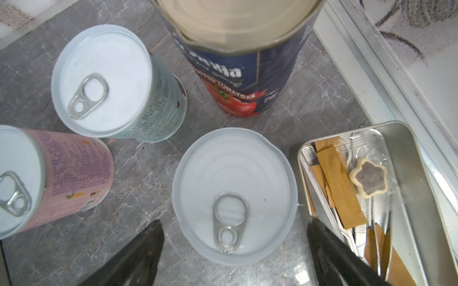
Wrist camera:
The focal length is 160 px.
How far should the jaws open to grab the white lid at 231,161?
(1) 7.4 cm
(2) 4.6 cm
1
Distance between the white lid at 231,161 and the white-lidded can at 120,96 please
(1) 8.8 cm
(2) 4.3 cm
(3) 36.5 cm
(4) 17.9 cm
1
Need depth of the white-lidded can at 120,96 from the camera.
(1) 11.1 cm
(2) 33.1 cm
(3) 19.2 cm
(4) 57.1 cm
1
